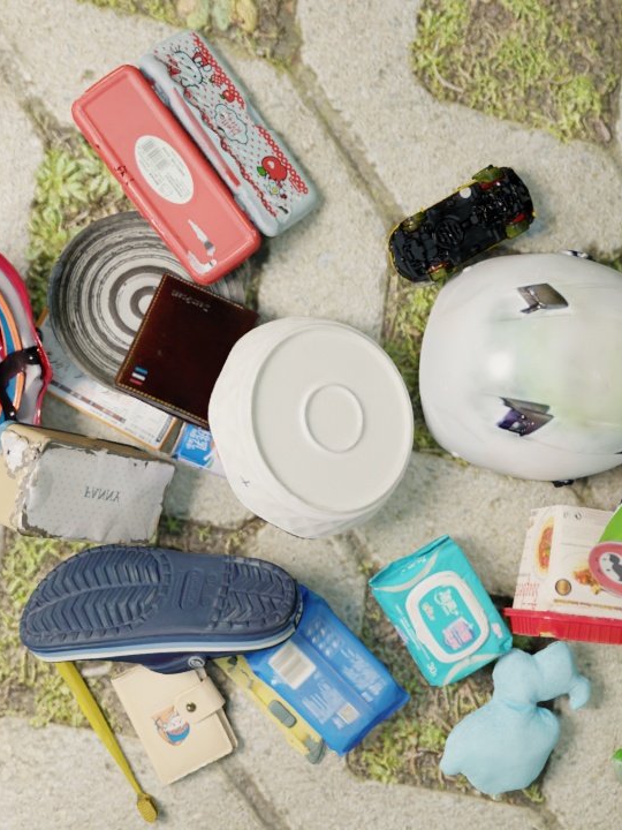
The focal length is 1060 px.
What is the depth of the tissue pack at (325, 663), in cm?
100.3
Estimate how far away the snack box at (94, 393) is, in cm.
97.0
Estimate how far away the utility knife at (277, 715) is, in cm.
101.7
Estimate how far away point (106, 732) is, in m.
0.985
